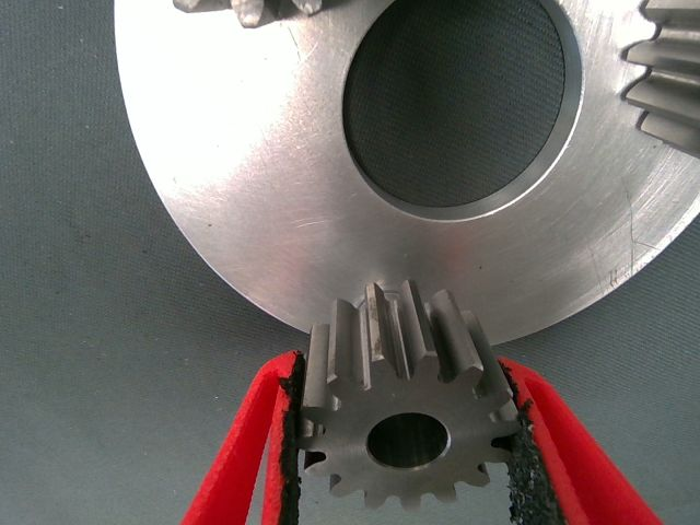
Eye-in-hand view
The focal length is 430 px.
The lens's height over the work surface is 99 mm.
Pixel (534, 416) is 53 mm above the work surface.
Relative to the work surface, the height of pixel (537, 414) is 52 mm.
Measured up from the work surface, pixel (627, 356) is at 0 mm.
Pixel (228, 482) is 61 mm above the work surface.
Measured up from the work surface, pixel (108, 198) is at 0 mm.
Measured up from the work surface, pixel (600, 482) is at 65 mm.
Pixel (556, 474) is 62 mm above the work surface.
